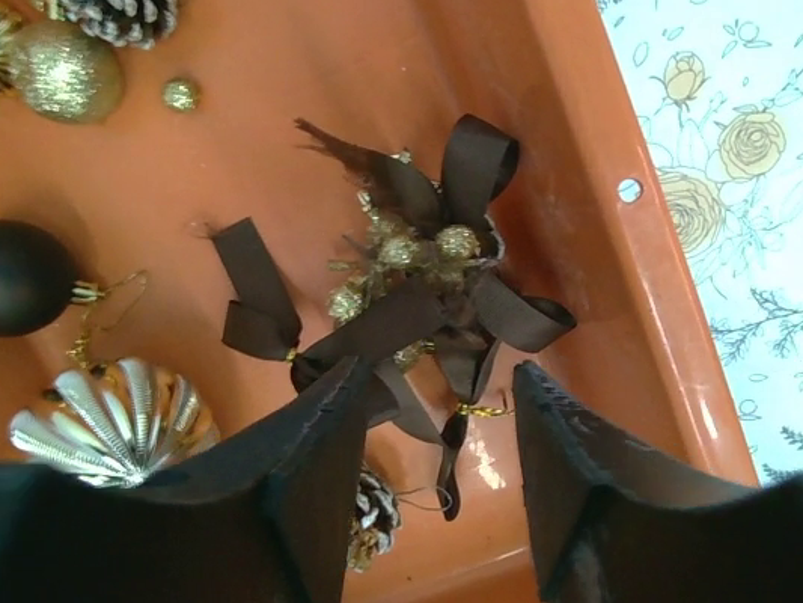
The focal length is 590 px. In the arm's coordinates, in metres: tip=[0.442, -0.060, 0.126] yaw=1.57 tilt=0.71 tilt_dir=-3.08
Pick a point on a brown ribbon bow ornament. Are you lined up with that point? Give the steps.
Brown ribbon bow ornament: pixel (431, 260)
Spot straight below the gripper: (447, 335)
Error right in the image ≈ -0.006 m
Error up in the image ≈ 0.024 m
Image right, in the arm's axes = (cos(yaw), sin(yaw)) = (cos(1.57), sin(1.57)) = (0.001, 1.000)
Image up, in the arm's axes = (-sin(yaw), cos(yaw)) = (-1.000, 0.001)
Move = error right * image right + error up * image up = -0.006 * (0.001, 1.000) + 0.024 * (-1.000, 0.001) = (-0.024, -0.006) m
New position = tip + move = (0.442, -0.060) + (-0.024, -0.006) = (0.418, -0.066) m
Length of the move = sqrt((-0.024)^2 + (-0.006)^2) = 0.025 m
Lined up (within 0.02 m)? 0.025 >= 0.02, so no
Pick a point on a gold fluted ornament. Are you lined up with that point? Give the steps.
Gold fluted ornament: pixel (106, 412)
Spot straight below the gripper: (447, 335)
Error right in the image ≈ -0.122 m
Error up in the image ≈ -0.033 m
Image right, in the arm's axes = (cos(yaw), sin(yaw)) = (cos(1.57), sin(1.57)) = (0.001, 1.000)
Image up, in the arm's axes = (-sin(yaw), cos(yaw)) = (-1.000, 0.001)
Move = error right * image right + error up * image up = -0.122 * (0.001, 1.000) + (-0.033) * (-1.000, 0.001) = (0.033, -0.122) m
New position = tip + move = (0.442, -0.060) + (0.033, -0.122) = (0.475, -0.182) m
Length of the move = sqrt(0.033^2 + (-0.122)^2) = 0.126 m
Lined up (within 0.02 m)? 0.126 >= 0.02, so no
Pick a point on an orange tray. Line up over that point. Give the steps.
Orange tray: pixel (595, 153)
Spot straight below the gripper: (447, 335)
Error right in the image ≈ 0.037 m
Error up in the image ≈ 0.055 m
Image right, in the arm's axes = (cos(yaw), sin(yaw)) = (cos(1.57), sin(1.57)) = (0.001, 1.000)
Image up, in the arm's axes = (-sin(yaw), cos(yaw)) = (-1.000, 0.001)
Move = error right * image right + error up * image up = 0.037 * (0.001, 1.000) + 0.055 * (-1.000, 0.001) = (-0.055, 0.037) m
New position = tip + move = (0.442, -0.060) + (-0.055, 0.037) = (0.387, -0.023) m
Length of the move = sqrt((-0.055)^2 + 0.037^2) = 0.066 m
Lined up to begin with (within 0.02 m)? 0.066 >= 0.02, so no
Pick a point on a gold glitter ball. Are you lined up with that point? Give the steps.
Gold glitter ball: pixel (61, 71)
Spot straight below the gripper: (447, 335)
Error right in the image ≈ -0.147 m
Error up in the image ≈ 0.089 m
Image right, in the arm's axes = (cos(yaw), sin(yaw)) = (cos(1.57), sin(1.57)) = (0.001, 1.000)
Image up, in the arm's axes = (-sin(yaw), cos(yaw)) = (-1.000, 0.001)
Move = error right * image right + error up * image up = -0.147 * (0.001, 1.000) + 0.089 * (-1.000, 0.001) = (-0.089, -0.147) m
New position = tip + move = (0.442, -0.060) + (-0.089, -0.147) = (0.353, -0.207) m
Length of the move = sqrt((-0.089)^2 + (-0.147)^2) = 0.172 m
Lined up (within 0.02 m)? 0.172 >= 0.02, so no
